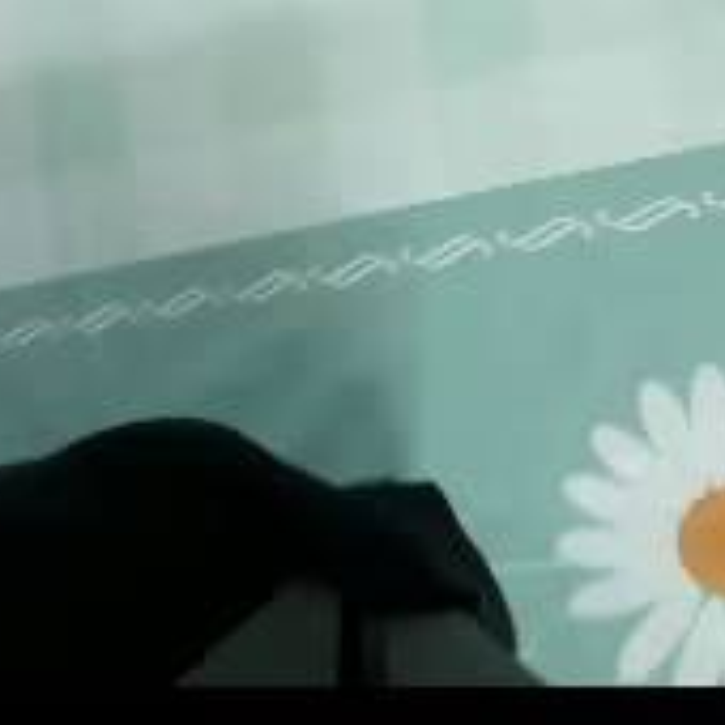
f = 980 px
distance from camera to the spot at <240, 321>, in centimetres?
Around 38.1 centimetres.
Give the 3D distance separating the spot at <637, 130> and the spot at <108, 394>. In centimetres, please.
I get 22.6 centimetres.
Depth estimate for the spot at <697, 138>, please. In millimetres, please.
I'd say 345 millimetres.
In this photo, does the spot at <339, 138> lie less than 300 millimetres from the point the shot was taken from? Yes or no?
No.
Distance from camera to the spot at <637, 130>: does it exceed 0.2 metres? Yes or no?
Yes.
